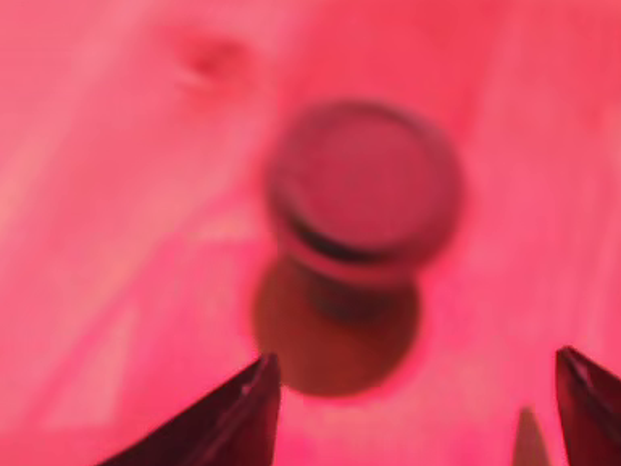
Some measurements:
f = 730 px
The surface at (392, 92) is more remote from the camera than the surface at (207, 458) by 8.2 centimetres.
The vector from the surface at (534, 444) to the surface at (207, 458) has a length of 7.4 centimetres.
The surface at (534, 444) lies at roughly 14.1 centimetres from the camera.
